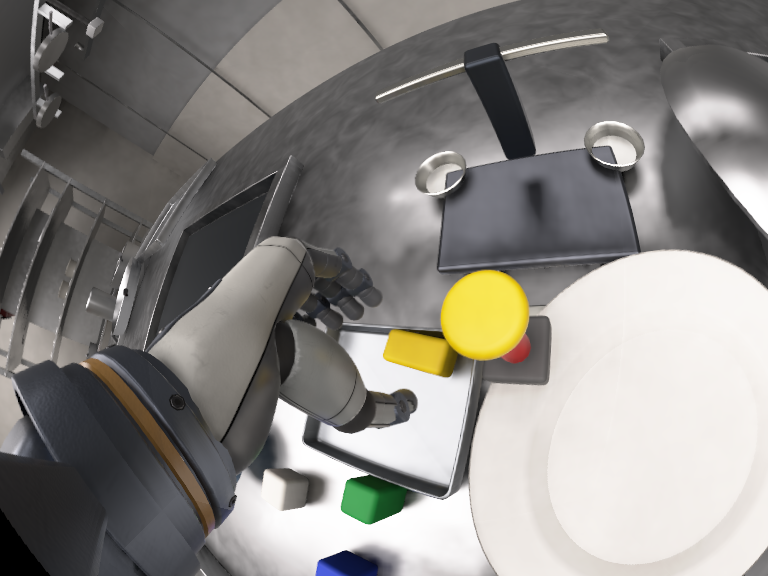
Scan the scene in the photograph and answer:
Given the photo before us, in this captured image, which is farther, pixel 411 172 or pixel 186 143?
pixel 186 143

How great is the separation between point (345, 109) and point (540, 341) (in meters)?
0.582

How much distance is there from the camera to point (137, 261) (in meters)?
1.134

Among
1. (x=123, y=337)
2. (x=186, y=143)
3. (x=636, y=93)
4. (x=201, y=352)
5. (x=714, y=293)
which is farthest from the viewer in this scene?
(x=186, y=143)

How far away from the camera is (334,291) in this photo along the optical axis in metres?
0.204

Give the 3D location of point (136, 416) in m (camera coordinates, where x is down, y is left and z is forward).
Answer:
(0.026, 0.050, 0.044)

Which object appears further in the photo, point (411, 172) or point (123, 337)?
point (123, 337)

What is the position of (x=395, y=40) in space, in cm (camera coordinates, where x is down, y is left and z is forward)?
(-199.8, -9.3, 190.5)

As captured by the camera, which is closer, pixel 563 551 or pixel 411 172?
pixel 563 551

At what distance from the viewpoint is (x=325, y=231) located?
41.0 centimetres

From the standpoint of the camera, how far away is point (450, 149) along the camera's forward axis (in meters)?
0.334

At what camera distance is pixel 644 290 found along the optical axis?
14.7 centimetres

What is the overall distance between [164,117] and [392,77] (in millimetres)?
4202

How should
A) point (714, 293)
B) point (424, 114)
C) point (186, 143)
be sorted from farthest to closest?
point (186, 143) → point (424, 114) → point (714, 293)

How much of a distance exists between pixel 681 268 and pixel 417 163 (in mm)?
306

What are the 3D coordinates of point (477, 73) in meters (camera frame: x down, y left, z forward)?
(-0.142, -0.062, 0.161)

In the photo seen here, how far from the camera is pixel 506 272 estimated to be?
24.4 cm

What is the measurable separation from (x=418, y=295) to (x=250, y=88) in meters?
3.337

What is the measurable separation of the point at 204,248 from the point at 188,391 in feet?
2.508

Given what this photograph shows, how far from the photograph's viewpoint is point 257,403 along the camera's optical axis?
0.239ft

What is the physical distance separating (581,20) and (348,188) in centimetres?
49.3

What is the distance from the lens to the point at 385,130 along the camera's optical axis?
0.427 metres

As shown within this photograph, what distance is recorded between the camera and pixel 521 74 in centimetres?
31.5
